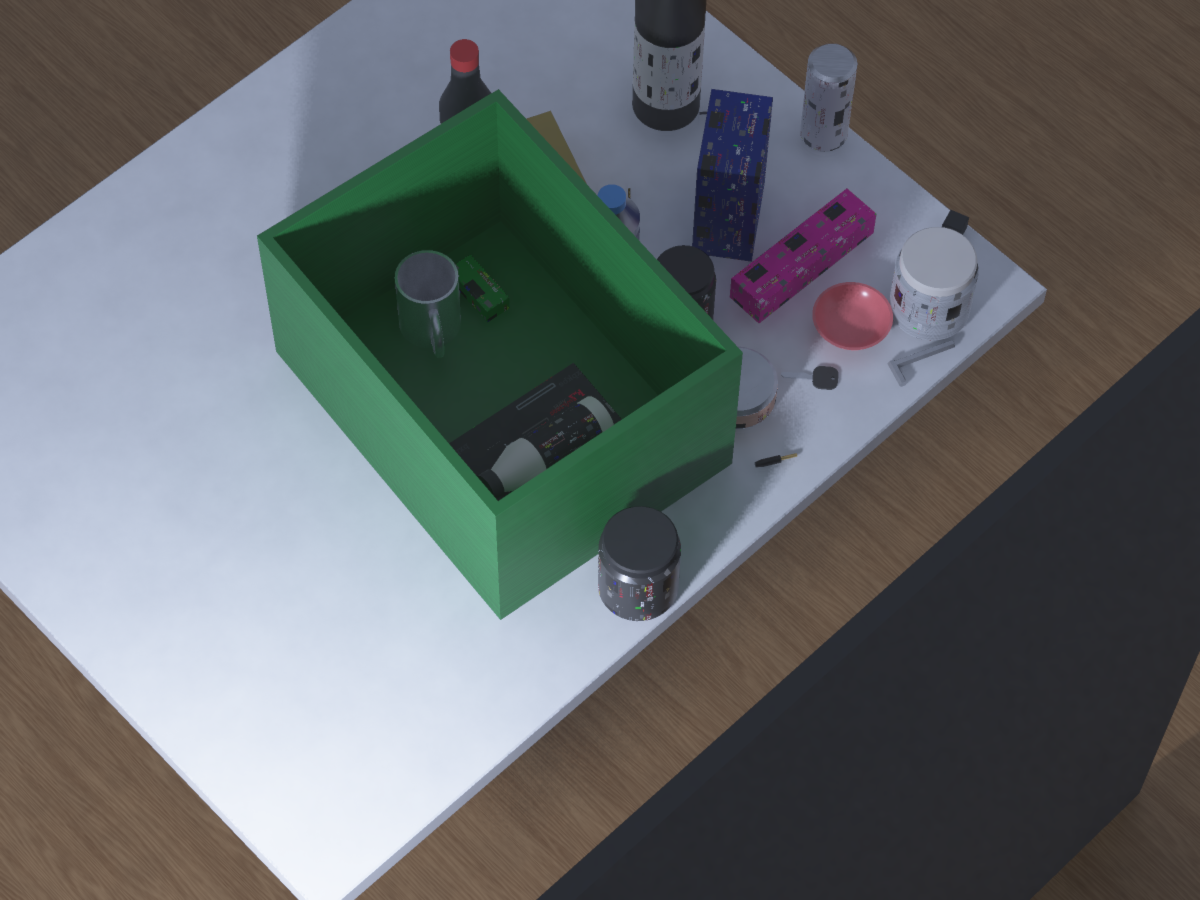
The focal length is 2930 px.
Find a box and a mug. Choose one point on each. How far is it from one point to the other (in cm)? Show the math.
Box: pixel (802, 255), depth ≈ 312.7 cm
Mug: pixel (428, 300), depth ≈ 313.3 cm
Gap across the image ≈ 40.3 cm
Depth gap = 313.3 - 312.7 = 0.6 cm
Total distance = sqrt(gap across the image^2 + depth gap^2) = sqrt(40.3^2 + 0.6^2) = 40.3 cm
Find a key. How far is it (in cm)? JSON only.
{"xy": [817, 377], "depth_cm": 309.4}
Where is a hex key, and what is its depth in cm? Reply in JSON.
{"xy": [914, 358], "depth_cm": 310.1}
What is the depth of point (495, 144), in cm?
306.3
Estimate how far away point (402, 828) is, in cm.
283.9
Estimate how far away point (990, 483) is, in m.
4.024
